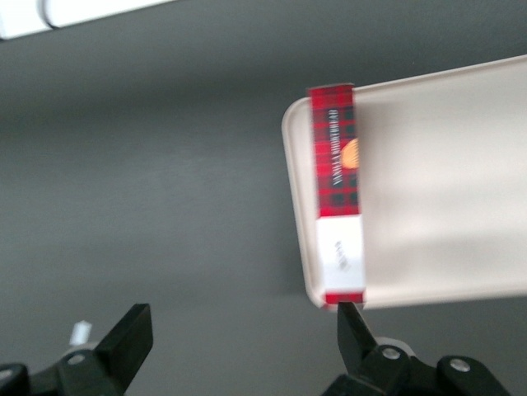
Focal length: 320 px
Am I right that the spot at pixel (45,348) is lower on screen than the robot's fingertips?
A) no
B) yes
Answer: B
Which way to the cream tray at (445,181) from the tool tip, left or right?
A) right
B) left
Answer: A
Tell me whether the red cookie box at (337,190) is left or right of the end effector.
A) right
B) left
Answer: A
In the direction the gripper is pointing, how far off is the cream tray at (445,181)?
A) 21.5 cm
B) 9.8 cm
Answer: A
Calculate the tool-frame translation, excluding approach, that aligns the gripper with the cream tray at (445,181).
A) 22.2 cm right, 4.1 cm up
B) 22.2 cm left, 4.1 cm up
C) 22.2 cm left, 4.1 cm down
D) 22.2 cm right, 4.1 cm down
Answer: A
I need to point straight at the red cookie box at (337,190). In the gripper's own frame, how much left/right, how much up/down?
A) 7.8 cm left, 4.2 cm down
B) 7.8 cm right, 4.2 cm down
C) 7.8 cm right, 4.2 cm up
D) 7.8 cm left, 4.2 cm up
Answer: C
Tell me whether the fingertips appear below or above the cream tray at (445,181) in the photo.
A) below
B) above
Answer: A
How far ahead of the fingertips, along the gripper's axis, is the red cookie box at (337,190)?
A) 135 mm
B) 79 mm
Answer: A
